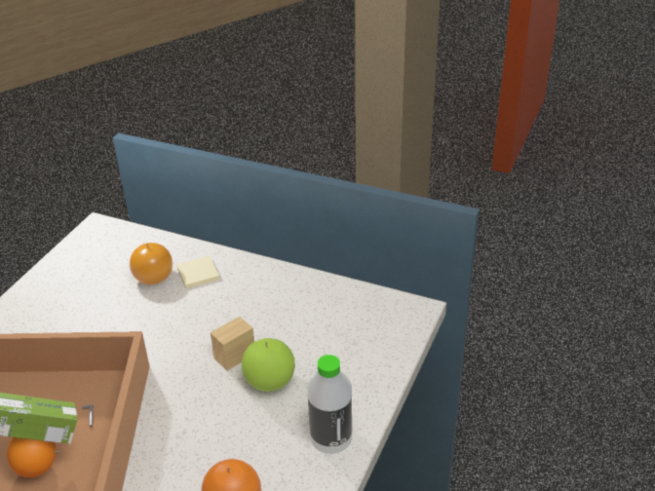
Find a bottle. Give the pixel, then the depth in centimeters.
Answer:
[329,406], 110.1 centimeters

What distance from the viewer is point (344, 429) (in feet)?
3.733

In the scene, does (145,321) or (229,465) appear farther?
(145,321)

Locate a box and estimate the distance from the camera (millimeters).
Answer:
(3, 414), 1066 millimeters

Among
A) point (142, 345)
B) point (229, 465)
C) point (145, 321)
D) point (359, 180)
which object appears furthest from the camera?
point (359, 180)

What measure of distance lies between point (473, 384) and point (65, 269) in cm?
125.5

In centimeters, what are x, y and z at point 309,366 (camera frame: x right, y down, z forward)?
(-2.8, 18.6, 129.1)

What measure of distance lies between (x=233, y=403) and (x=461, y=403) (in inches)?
46.12

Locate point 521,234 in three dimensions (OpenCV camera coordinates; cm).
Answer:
(65.5, -3.8, 286.6)

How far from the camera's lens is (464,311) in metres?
1.555

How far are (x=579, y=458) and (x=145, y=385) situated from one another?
1290 mm

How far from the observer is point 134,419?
47.05 inches

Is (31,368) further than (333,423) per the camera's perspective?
Yes

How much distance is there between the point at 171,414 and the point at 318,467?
23.6cm

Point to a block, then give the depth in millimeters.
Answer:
(231, 342), 1262 millimeters

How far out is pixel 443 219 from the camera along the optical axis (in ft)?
4.769

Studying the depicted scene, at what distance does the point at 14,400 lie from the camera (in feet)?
3.587

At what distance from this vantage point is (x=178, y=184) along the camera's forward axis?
1.661 meters

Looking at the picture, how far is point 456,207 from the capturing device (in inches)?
56.77

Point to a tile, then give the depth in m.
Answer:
(198, 272), 1.464 m

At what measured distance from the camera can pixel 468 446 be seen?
2.163 meters
